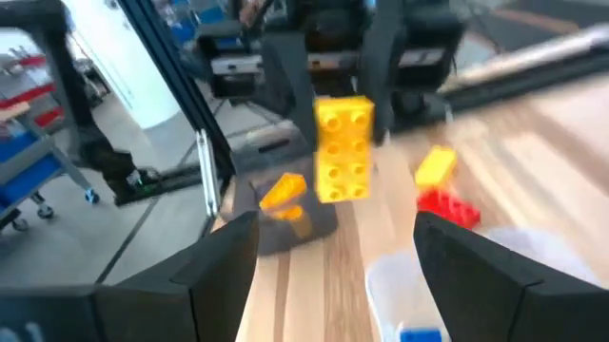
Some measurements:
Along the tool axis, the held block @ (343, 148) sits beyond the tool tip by 0.08 metres.
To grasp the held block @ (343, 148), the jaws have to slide right.
